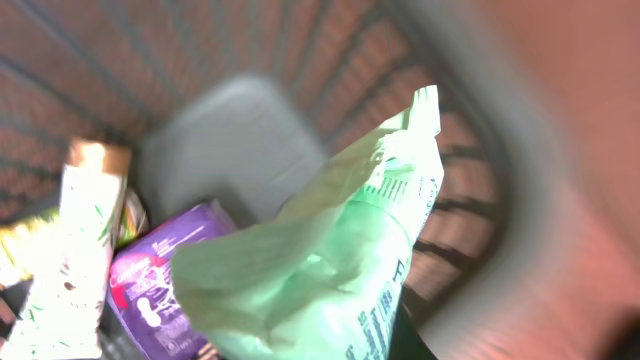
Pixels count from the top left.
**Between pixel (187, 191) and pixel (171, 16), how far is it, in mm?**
190mm

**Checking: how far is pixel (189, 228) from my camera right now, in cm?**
31.4cm

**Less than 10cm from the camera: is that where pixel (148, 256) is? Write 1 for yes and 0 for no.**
0

